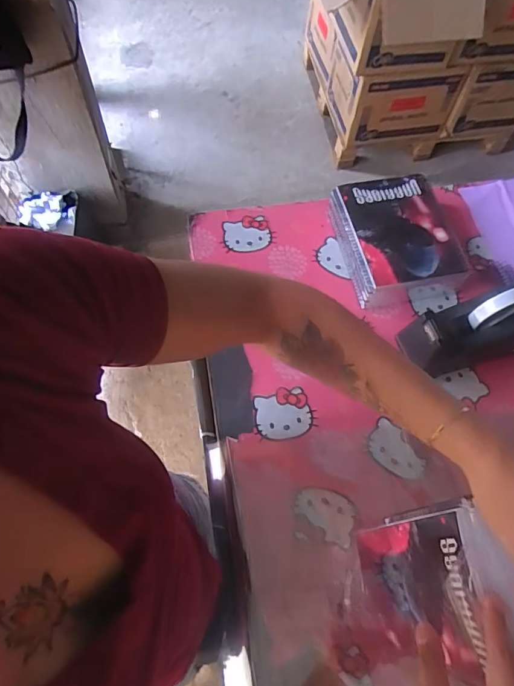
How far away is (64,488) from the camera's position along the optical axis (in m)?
0.231

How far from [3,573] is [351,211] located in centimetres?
67.2

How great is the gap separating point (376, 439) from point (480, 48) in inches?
73.96

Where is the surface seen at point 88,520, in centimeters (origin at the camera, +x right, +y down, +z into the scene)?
(-9.5, 10.1, 24.2)

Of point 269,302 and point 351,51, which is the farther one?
point 351,51

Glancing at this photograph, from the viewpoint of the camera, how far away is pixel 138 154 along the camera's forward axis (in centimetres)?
227.5

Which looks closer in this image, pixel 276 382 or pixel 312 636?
pixel 312 636

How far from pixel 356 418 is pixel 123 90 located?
7.562ft

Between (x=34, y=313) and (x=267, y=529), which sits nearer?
(x=34, y=313)

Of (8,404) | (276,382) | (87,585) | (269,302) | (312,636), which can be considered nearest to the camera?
(8,404)

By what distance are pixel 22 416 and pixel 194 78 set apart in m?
2.588

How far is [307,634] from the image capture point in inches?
19.71

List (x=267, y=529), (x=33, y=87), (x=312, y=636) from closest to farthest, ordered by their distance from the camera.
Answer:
(x=312, y=636) → (x=267, y=529) → (x=33, y=87)

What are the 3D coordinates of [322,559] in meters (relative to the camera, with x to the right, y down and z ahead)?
(0.081, 0.272, 0.539)

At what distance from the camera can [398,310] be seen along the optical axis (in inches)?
28.24

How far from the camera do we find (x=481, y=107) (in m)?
2.073

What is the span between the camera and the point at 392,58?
172.1cm

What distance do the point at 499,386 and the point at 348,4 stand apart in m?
1.614

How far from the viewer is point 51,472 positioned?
0.227 m

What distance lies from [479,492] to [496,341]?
1.099 feet

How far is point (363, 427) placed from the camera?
61.4 centimetres

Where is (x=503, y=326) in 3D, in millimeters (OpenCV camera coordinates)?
(331, -17, 614)

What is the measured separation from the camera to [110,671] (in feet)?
0.766
